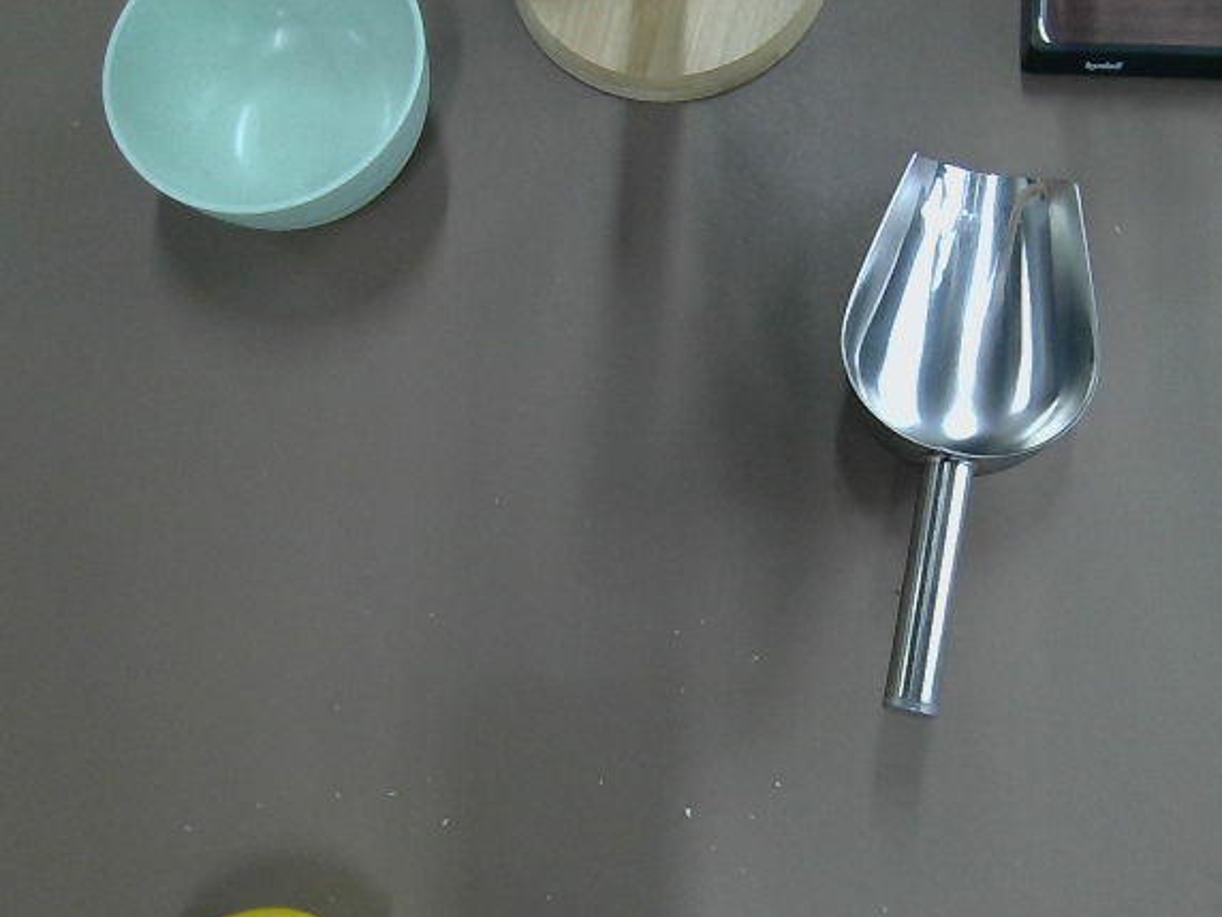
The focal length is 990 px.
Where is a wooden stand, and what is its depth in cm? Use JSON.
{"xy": [648, 50], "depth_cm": 44.1}
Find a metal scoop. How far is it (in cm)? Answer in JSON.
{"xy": [970, 317], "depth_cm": 39.8}
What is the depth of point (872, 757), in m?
0.388
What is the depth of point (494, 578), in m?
0.411
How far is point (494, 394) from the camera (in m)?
0.426
